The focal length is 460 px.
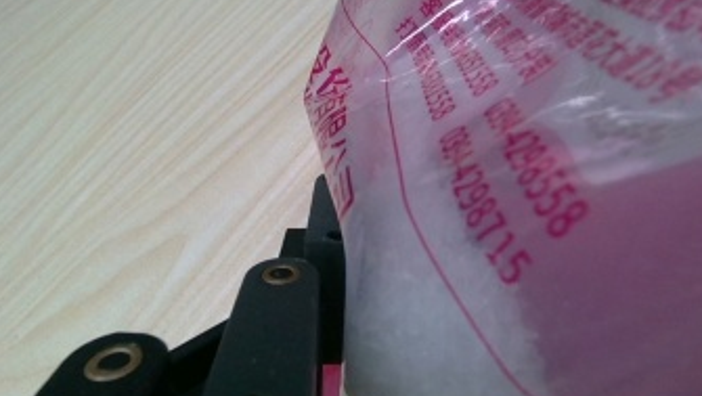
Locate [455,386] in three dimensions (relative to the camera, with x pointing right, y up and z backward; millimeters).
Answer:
(15, -27, -63)

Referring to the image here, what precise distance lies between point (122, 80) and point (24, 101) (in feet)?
0.211

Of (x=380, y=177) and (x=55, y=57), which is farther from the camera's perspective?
(x=55, y=57)

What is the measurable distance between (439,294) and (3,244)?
205 millimetres

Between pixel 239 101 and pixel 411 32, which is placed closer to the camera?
pixel 411 32

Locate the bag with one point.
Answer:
(568, 166)

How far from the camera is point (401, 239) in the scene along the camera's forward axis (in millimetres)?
78

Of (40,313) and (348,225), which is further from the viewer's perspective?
(40,313)

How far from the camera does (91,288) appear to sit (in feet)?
0.554

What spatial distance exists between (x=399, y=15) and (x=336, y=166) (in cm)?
6.0

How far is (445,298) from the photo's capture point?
68 mm

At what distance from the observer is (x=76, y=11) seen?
0.923 ft

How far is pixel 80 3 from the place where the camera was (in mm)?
285

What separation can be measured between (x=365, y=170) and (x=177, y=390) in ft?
0.169

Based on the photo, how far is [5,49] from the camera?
0.284m

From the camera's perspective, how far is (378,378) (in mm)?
72

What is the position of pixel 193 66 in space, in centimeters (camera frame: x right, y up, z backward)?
(-7.4, 6.2, -21.7)

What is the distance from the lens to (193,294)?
0.504ft
